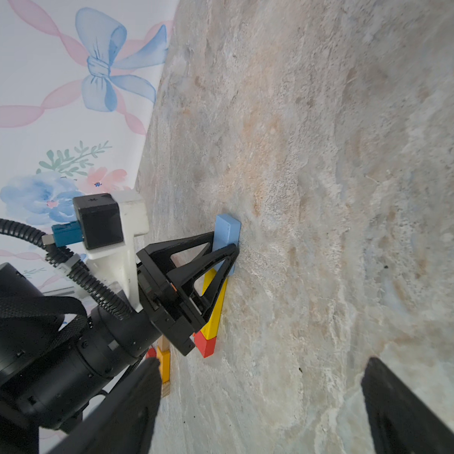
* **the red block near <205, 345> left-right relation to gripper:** left
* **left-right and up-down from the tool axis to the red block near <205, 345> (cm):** left by 8.0; down by 19.4
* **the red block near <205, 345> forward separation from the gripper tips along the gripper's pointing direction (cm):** 17.3
